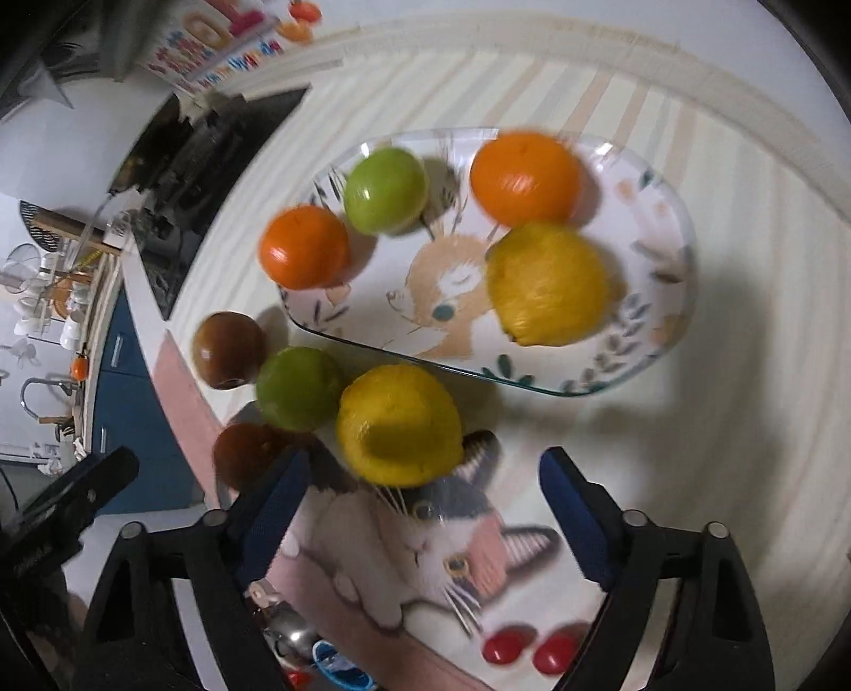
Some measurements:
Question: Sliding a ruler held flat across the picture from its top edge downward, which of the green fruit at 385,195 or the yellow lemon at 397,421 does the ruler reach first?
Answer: the green fruit

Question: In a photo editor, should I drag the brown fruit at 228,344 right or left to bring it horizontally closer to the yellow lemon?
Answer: right

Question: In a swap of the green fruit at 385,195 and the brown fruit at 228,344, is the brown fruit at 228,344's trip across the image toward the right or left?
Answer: right

